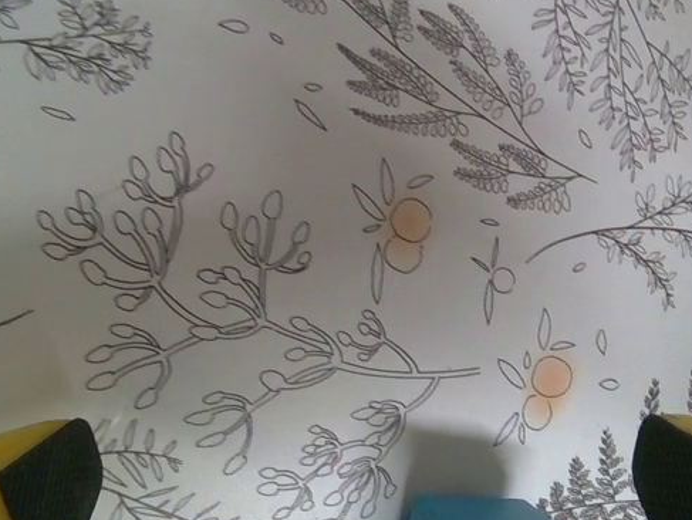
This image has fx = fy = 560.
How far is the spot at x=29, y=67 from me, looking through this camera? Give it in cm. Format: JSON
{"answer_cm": 10.3}

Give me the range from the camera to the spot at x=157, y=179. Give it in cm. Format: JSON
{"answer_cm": 11.1}

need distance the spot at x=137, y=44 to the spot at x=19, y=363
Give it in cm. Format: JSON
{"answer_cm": 6.6}

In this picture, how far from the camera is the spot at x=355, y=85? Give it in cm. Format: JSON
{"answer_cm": 12.3}

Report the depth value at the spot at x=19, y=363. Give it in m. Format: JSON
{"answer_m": 0.106}

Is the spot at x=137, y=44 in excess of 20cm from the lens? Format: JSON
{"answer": false}

